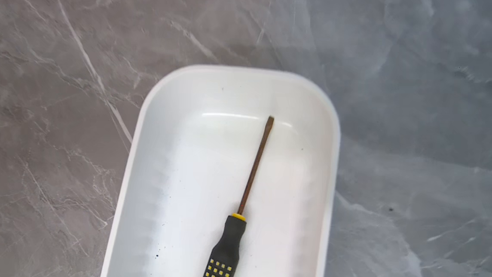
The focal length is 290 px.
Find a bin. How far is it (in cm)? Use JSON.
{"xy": [232, 71], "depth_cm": 24.7}
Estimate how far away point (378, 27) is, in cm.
29.4
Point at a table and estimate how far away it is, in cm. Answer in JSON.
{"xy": [477, 107], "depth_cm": 26.0}
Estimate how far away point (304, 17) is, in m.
0.313
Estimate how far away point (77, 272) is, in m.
0.310
